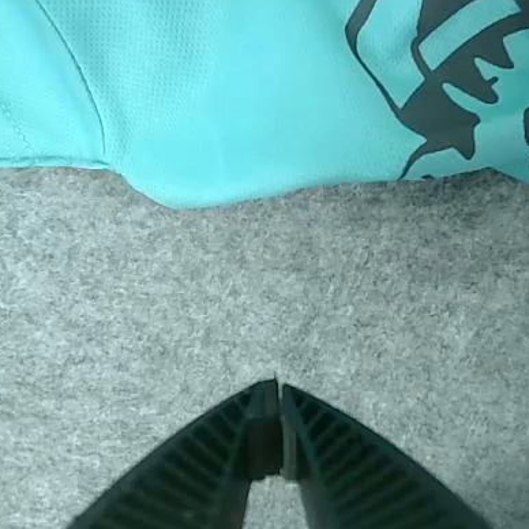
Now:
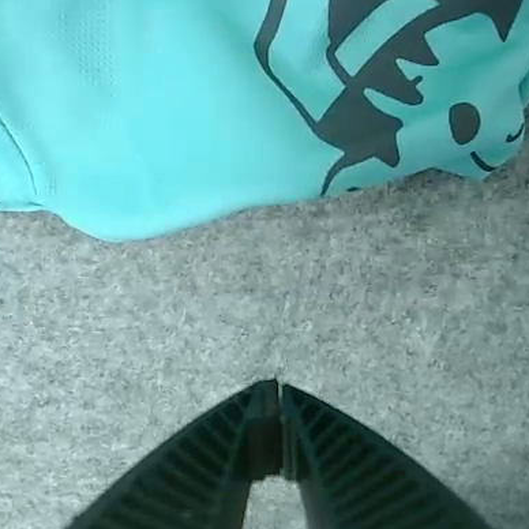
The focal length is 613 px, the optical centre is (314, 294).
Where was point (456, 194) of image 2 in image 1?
[507, 196]
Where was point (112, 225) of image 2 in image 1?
[178, 190]
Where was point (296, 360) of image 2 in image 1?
[333, 342]
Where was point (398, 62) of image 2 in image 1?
[476, 61]
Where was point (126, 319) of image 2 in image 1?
[171, 286]
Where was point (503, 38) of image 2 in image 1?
out of view
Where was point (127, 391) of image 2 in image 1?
[163, 357]
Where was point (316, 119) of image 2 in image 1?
[399, 105]
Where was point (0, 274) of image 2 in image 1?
[53, 229]
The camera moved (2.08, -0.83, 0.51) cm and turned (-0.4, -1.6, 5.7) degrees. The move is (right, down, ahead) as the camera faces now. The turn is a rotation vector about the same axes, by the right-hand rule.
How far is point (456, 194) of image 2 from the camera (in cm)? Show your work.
Same point in image 1: (507, 196)
Lens distortion: small
With the camera's turn undone = (507, 196) rotated by (0.4, 1.6, -5.7) degrees = (515, 171)
Disparity in x = 515 - 456 = 59 px
Pixels from centre = 515 - 314 = 201 px
Depth = (focal length * move right - pixels from centre * move ahead) / disparity = (613 * 2.08 - 201 * 0.51) / 59 = (1275.04 - 102.51) / 59 = 1172.53 / 59 = 19.9 cm
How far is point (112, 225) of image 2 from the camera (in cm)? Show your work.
Same point in image 1: (178, 190)
Lens distortion: small
With the camera's turn undone = (178, 190) rotated by (0.4, 1.6, -5.7) degrees = (186, 199)
Disparity in x = 186 - 112 = 74 px
Pixels from centre = 186 - 314 = -128 px
Depth = (focal length * move right - pixels from centre * move ahead) / disparity = (613 * 2.08 - (-128) * 0.51) / 74 = (1275.04 - (-65.28)) / 74 = 1340.32 / 74 = 18.1 cm
